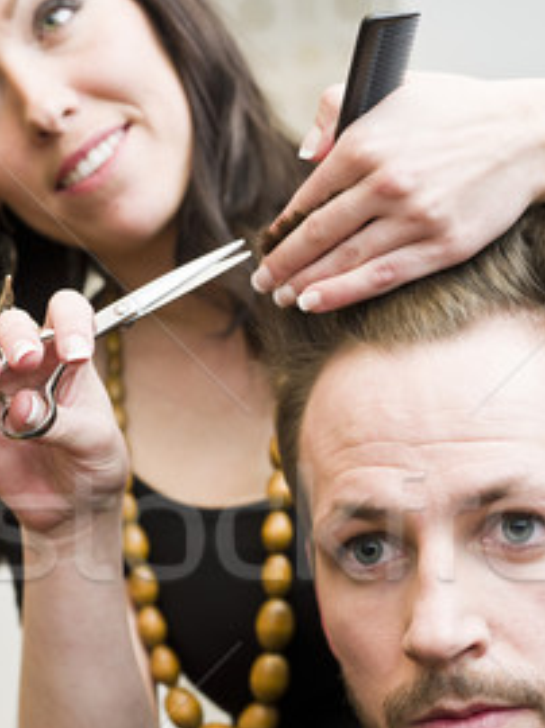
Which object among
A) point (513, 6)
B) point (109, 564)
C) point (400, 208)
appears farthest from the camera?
point (513, 6)

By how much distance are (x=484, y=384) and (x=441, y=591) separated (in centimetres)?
17

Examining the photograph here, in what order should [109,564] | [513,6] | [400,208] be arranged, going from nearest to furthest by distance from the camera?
[400,208] < [109,564] < [513,6]

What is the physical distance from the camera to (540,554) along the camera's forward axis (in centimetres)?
111

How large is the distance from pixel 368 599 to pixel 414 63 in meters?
2.59

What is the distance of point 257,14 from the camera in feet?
13.6

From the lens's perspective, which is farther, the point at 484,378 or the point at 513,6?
the point at 513,6

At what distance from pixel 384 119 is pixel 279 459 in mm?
405

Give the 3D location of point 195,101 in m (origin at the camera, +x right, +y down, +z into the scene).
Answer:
(-0.07, -0.24, 1.43)

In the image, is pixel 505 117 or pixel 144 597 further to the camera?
pixel 144 597

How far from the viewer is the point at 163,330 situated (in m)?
1.49

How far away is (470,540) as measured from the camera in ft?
3.62

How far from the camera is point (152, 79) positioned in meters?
1.38

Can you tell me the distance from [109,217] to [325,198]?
311 millimetres

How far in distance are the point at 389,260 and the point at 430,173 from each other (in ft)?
0.24

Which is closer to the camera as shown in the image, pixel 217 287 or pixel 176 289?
pixel 176 289

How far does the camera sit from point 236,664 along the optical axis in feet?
4.60

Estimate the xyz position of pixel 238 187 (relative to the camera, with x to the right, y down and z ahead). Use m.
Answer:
(-0.03, -0.16, 1.41)

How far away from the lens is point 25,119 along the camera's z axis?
4.38 ft

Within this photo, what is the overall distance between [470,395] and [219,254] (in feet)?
0.77

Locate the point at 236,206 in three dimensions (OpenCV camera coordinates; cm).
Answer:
(-3, -14, 140)

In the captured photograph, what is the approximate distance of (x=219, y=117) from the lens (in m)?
1.44

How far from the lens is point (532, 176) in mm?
1087
